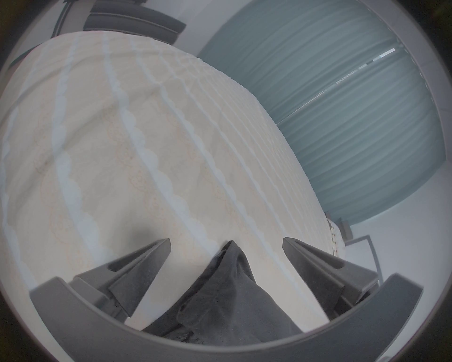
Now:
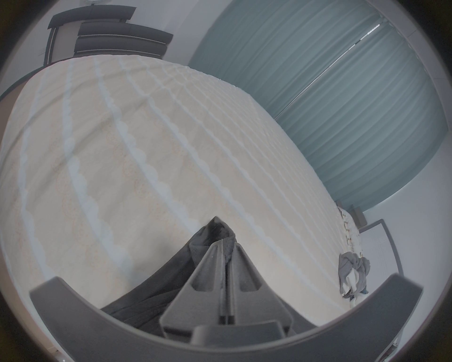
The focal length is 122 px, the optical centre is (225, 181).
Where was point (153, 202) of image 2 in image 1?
[168, 221]
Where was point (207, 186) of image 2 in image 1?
[224, 200]
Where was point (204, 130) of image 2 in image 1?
[219, 133]
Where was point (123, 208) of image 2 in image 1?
[131, 231]
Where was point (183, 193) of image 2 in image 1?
[200, 209]
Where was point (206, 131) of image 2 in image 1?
[221, 134]
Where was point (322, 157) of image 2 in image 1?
[317, 168]
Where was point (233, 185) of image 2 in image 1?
[247, 199]
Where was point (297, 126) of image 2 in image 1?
[296, 135]
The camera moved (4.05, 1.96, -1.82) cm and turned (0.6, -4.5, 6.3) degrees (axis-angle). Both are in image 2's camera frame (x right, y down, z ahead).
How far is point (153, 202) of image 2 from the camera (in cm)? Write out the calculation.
In image 1: (168, 221)
Lens distortion: too large to triangulate
Depth ≈ 12.3 cm
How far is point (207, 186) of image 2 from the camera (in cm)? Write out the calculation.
In image 1: (224, 200)
Lens distortion: small
Corrected for the turn = (224, 200) rotated by (-0.6, 4.5, -6.3) degrees = (236, 201)
Shift in x = 236 - 207 = 29 px
Pixels from centre = 236 - 225 = 11 px
Depth = (focal length × move right - pixels from centre × move ahead) / shift = (122 × 4.05 - 11 × (-1.82)) / 29 = (494.1 - (-20.02)) / 29 = 514.12 / 29 = 17.7 cm
